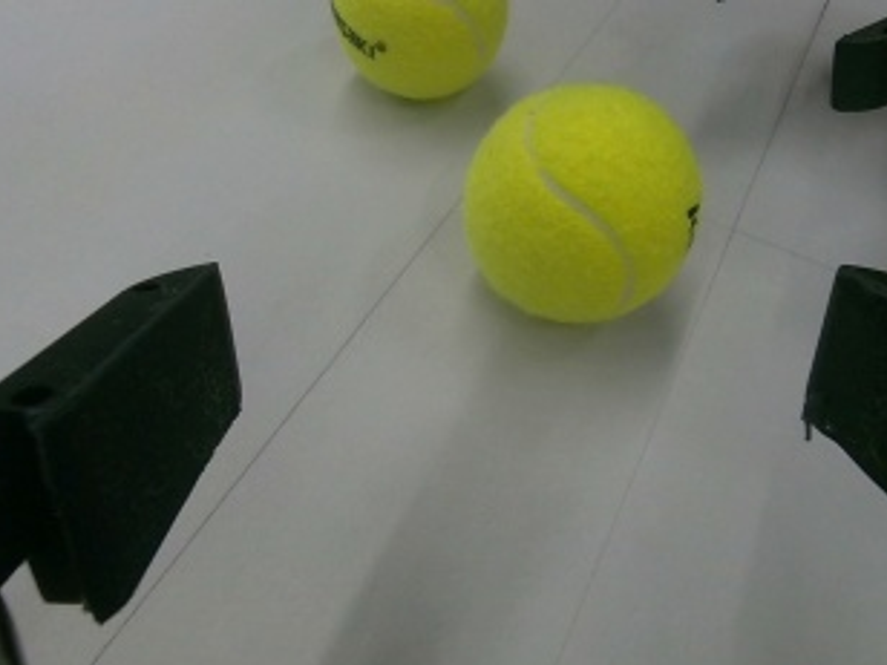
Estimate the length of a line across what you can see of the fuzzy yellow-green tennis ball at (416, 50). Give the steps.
Physical size ~ 5.7 cm
Opposite edges: (344, 50), (496, 50)
Size in pixels = 496 - 344 = 152 px
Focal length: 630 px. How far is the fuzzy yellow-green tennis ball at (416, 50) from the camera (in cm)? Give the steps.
Distance from the camera = focal length * physical size / size in pixels = 630 * 5.7 / 152 = 23.6 cm
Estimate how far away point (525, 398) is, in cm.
18.2
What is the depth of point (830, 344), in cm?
9.0
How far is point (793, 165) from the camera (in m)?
0.252
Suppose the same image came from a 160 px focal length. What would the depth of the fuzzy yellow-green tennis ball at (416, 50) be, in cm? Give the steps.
Distance from the camera = focal length * physical size / size in pixels = 160 * 5.7 / 152 = 6.0 cm
